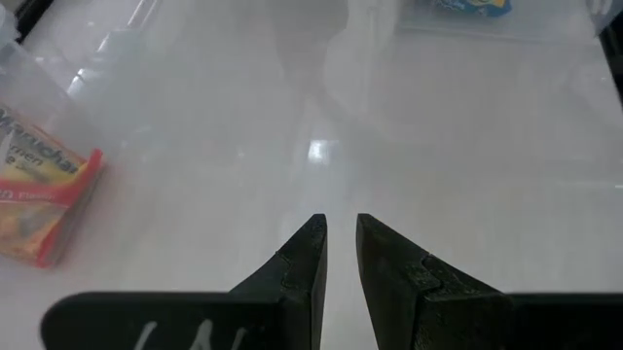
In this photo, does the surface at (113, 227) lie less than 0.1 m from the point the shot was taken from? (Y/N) N.
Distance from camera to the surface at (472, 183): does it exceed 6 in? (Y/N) Y.
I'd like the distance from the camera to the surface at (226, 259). 277 mm.
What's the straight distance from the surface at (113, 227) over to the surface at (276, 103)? 205 mm.
